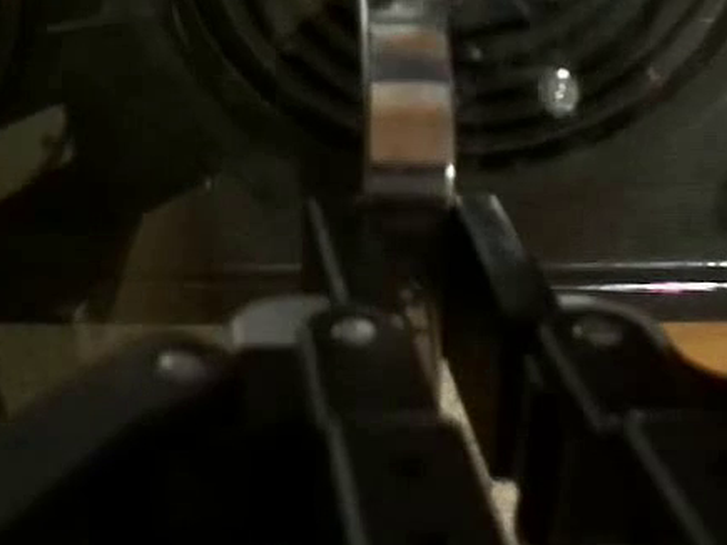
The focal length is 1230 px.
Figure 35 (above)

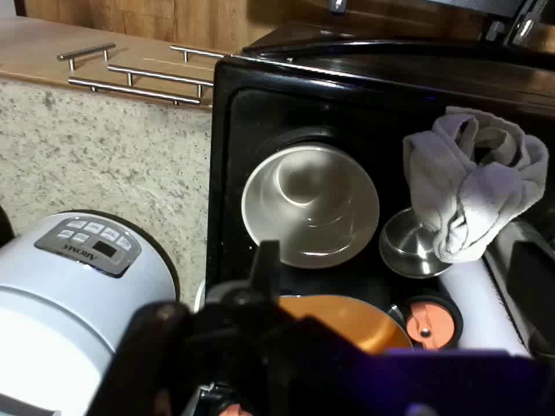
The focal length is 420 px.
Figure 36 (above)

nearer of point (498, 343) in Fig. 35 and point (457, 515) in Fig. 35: Point (457, 515) in Fig. 35.
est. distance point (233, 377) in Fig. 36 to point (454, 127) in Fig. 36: 41.9 cm.
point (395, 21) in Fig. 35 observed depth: 16.9 cm.
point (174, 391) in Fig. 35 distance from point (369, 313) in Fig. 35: 2.7 cm.
